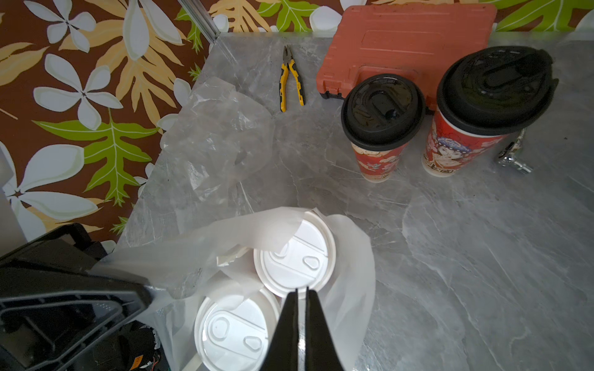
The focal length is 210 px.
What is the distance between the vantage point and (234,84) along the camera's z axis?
0.580m

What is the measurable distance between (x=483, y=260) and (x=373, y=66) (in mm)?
345

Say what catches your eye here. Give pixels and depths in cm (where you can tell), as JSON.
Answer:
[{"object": "plastic carrier bag", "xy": [354, 257]}, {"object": "bagged milk tea", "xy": [299, 259], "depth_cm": 17.4}]

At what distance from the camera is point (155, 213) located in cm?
54.4

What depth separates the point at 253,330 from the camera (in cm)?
15.6

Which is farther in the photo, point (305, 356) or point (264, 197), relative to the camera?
point (264, 197)

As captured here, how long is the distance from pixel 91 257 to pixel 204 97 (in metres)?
0.466

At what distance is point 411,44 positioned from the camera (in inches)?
14.71

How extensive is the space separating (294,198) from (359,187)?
13.1 centimetres

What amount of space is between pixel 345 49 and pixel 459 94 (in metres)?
0.282

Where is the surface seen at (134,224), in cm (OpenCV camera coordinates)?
(-43.4, 9.9, 55.9)

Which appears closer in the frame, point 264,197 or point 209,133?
point 264,197

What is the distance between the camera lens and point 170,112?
659 mm

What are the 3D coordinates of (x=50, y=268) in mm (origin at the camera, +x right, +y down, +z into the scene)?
(-142, 45, 121)

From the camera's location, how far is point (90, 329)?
12.6 centimetres

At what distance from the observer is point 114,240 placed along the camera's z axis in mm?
610

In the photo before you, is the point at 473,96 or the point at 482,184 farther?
the point at 482,184

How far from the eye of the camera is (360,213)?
0.378m
